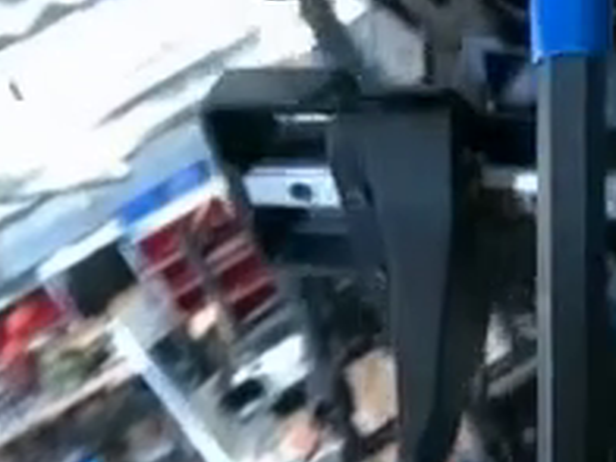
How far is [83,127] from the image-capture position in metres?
5.24

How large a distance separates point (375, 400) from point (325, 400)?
0.477ft

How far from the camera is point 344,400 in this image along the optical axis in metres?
1.94

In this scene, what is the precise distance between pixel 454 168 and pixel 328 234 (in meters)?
0.06

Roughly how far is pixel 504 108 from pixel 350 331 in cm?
189.8

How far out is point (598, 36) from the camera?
0.09 meters

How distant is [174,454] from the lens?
5.17m

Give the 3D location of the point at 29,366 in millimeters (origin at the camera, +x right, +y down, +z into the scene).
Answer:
(-1342, 676, 5220)

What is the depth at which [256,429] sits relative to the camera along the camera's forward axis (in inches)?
93.65

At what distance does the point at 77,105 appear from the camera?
17.169ft

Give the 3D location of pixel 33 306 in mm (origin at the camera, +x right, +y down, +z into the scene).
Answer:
(-1321, 384, 5239)

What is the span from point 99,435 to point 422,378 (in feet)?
16.91

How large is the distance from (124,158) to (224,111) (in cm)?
509.7

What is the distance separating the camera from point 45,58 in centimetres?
521.4

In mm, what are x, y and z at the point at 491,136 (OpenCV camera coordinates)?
(39, -20, 216)

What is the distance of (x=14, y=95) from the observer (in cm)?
520.9

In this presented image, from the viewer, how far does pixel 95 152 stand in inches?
206.64
